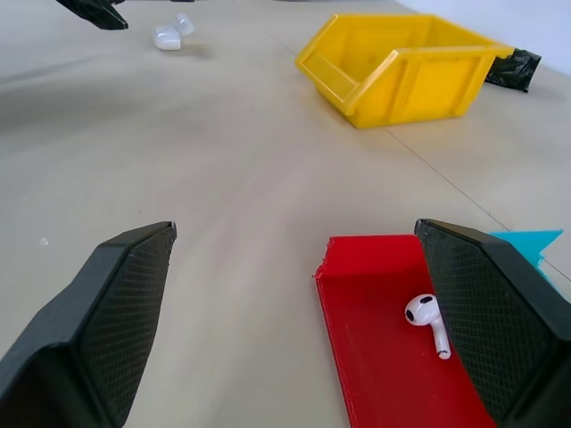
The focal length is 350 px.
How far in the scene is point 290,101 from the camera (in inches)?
16.75

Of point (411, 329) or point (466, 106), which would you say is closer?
point (411, 329)

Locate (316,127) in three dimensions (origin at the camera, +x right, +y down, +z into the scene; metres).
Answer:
(0.039, -0.096, 0.388)

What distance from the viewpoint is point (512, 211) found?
0.313m

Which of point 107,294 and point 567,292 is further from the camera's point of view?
point 567,292

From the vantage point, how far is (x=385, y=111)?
38.3cm

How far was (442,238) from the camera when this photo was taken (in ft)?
0.292

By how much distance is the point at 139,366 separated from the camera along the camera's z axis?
7.4cm

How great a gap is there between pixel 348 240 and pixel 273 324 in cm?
6.7

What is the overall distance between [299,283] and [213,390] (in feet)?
0.272

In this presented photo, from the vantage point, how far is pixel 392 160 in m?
0.354

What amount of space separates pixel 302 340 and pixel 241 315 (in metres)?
0.039

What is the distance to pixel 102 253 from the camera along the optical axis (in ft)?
0.236

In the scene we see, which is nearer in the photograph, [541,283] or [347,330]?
[541,283]

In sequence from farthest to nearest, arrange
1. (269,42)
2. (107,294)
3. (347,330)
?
(269,42) > (347,330) > (107,294)

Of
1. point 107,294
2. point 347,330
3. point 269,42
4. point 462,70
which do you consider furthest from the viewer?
point 269,42

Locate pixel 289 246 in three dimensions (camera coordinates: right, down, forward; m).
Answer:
(0.006, 0.024, 0.254)

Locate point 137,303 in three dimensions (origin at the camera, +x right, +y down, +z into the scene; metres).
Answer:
(-0.030, 0.019, 0.074)

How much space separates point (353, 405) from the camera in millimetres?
180

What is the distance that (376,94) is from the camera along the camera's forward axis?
0.362m

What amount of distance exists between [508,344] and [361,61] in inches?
17.17

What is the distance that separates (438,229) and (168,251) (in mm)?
73

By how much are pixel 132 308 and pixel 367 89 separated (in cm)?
33.4
